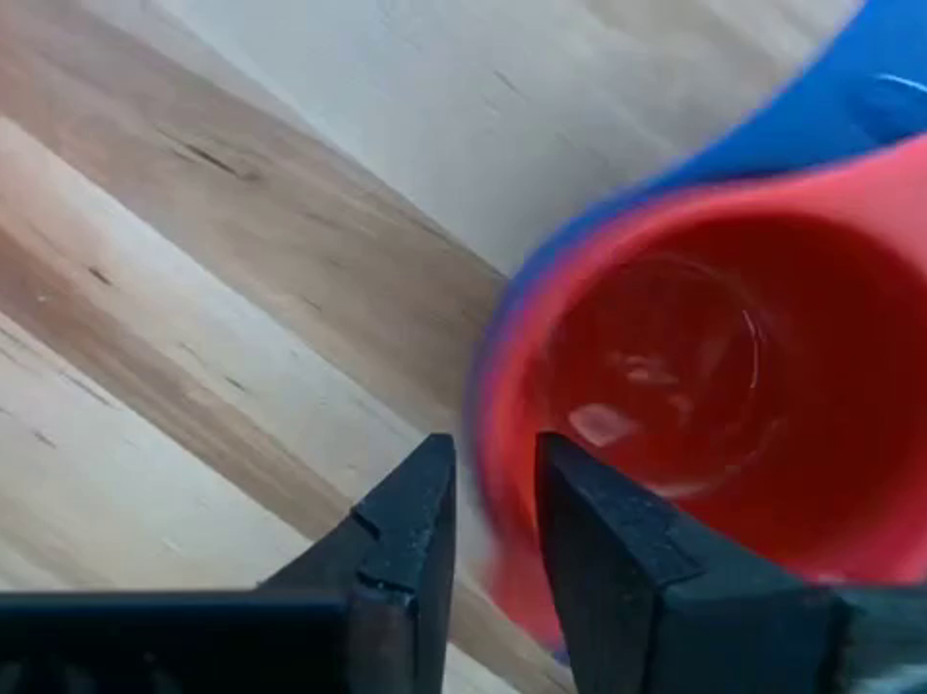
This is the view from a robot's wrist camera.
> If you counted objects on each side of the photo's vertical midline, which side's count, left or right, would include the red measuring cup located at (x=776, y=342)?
right
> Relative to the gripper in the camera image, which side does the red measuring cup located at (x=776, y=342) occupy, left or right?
right
